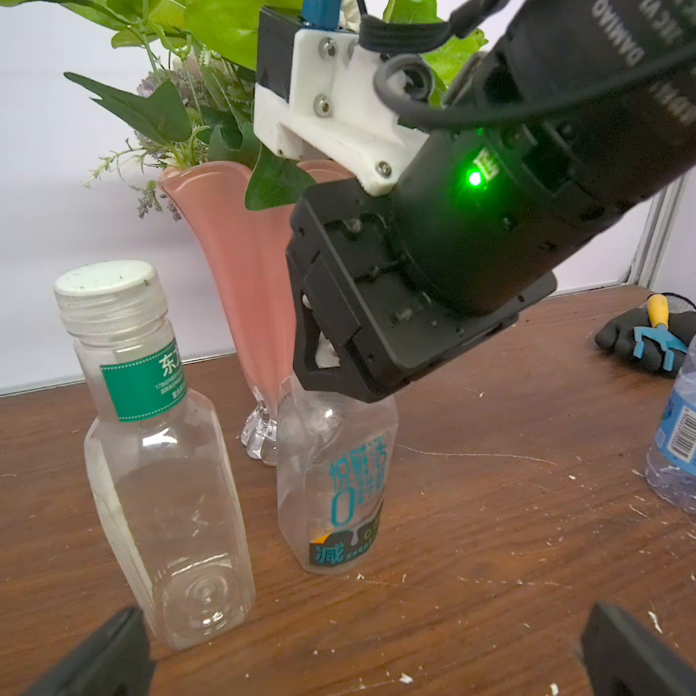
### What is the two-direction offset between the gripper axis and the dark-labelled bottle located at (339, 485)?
1.1 cm to the left, 9.2 cm down

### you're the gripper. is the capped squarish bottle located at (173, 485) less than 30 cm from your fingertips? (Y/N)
Y

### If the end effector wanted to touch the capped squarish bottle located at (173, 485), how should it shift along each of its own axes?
8.9 cm to the left, 5.4 cm down, 10.3 cm forward

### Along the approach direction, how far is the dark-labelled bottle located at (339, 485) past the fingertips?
14.6 cm

